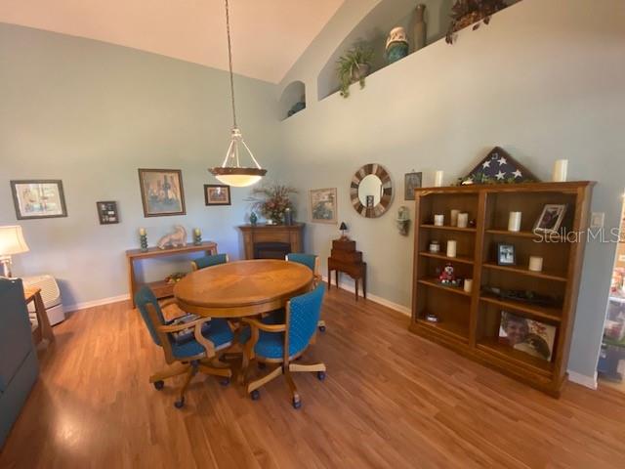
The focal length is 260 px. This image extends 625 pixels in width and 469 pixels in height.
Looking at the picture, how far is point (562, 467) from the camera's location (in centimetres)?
146

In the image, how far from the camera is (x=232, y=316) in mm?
1881

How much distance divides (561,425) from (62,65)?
6.32 meters

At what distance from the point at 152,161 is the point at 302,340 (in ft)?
12.5

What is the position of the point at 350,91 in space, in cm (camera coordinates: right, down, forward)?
(54, -206, 368)

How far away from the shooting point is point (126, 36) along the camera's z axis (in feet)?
11.8

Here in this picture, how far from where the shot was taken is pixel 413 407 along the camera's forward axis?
74.4 inches

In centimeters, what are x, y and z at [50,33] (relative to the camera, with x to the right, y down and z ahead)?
(-337, -258, 328)

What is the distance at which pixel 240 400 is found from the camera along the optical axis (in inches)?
78.9

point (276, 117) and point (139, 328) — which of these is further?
point (276, 117)

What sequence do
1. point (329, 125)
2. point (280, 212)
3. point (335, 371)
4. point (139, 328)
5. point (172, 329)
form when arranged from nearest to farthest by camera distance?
1. point (172, 329)
2. point (335, 371)
3. point (139, 328)
4. point (329, 125)
5. point (280, 212)

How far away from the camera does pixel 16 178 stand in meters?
3.27

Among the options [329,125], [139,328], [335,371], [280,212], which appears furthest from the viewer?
[280,212]

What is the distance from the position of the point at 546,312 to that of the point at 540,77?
6.17ft

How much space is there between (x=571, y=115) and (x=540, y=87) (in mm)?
339

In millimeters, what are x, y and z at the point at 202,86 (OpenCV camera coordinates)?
(-1886, -2539, 4387)

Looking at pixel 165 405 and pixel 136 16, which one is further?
pixel 136 16

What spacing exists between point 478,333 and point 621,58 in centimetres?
232

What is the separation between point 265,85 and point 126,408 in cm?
528

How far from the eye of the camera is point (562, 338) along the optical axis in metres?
1.90

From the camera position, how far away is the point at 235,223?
500cm

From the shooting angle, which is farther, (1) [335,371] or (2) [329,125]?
(2) [329,125]

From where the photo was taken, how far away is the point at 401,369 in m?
2.30
